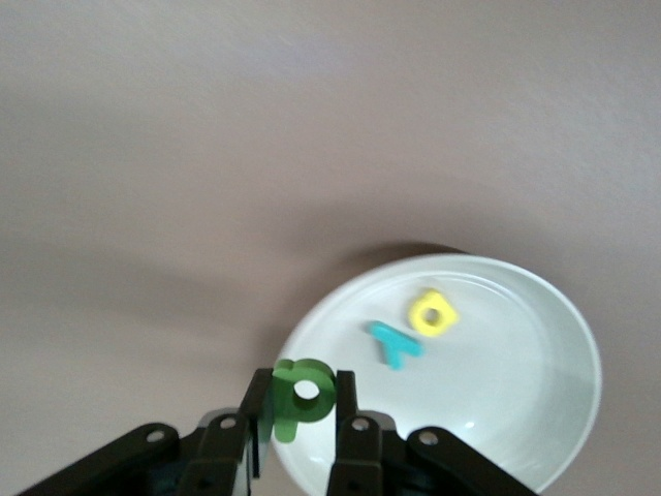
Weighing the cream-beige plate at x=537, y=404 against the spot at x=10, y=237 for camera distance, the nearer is the spot at x=10, y=237.
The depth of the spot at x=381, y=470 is ninety-three millimetres.
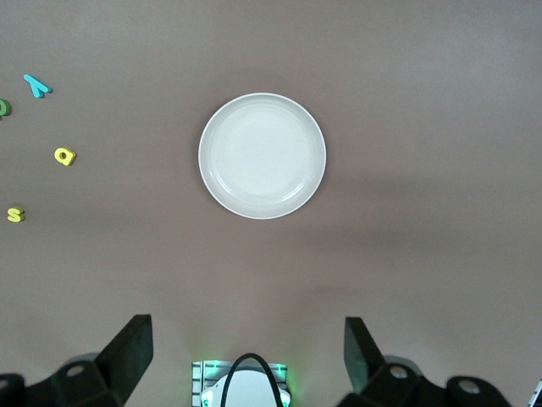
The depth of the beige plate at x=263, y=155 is five hundred twenty-seven millimetres.
